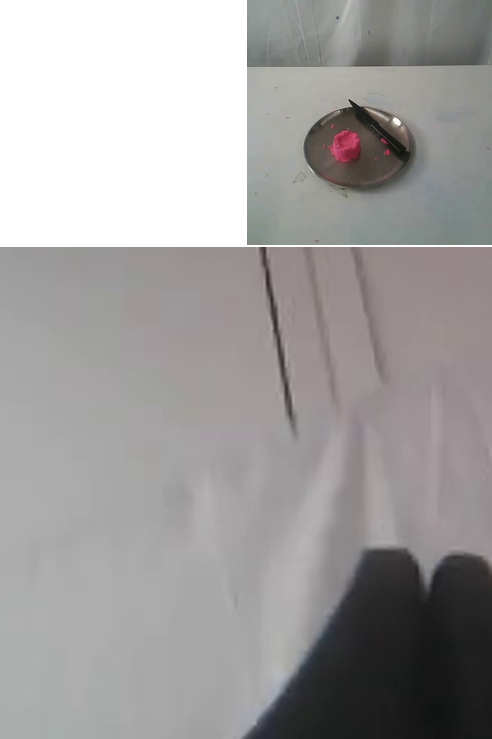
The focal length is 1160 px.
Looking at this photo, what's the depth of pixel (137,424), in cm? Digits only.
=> 72.9
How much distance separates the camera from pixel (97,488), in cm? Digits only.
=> 72.7
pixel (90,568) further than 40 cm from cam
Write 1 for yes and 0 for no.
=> 1
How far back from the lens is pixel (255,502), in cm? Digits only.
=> 66.3
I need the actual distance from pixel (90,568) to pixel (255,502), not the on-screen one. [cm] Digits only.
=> 10.6
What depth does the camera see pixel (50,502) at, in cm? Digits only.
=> 74.0
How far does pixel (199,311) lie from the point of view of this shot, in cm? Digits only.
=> 73.7
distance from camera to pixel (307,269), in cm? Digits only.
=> 71.1
